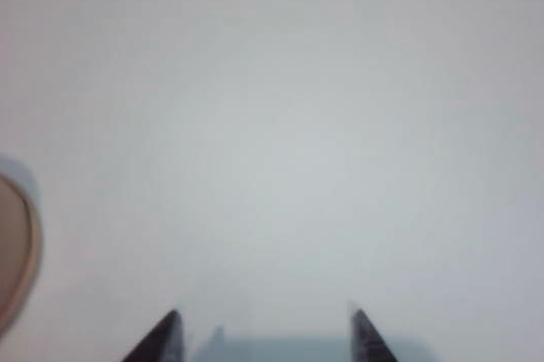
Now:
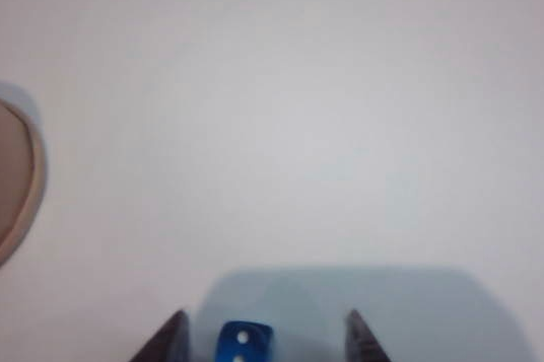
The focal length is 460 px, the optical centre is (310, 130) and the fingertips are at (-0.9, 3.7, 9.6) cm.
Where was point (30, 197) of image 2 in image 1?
[26, 276]
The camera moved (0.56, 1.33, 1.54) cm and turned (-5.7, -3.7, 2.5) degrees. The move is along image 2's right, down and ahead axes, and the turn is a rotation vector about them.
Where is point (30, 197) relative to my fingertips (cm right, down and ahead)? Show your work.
Match in image 1: (26, 276)
Lens distortion: small
With the camera's turn undone = (26, 276) rotated by (5.7, 3.7, -2.5) degrees = (77, 234)
Shift in x = 77 − 30 = 47 px
Pixels from centre = 77 − 310 = -233 px
Depth = (focal length × move right − pixels from centre × move ahead) / shift = (460 × 0.56 − (-233) × 1.54) / 47 = (257.6 − (-358.82)) / 47 = 616.42 / 47 = 13.1 cm
Right of the camera = (x − centre x) × depth / focal length = (30 − 310) × 13.1 / 460 = -8.0 cm
Down from the camera = (y − centre y) × depth / focal length = (197 − 130) × 13.1 / 460 = 1.9 cm
From the fingertips = (right, down, depth) − fingertips = (-8.0, 1.9, 13.1) − (-0.9, 3.7, 9.6) = (-7.1, -1.8, 3.5) cm
Between the fingers? no
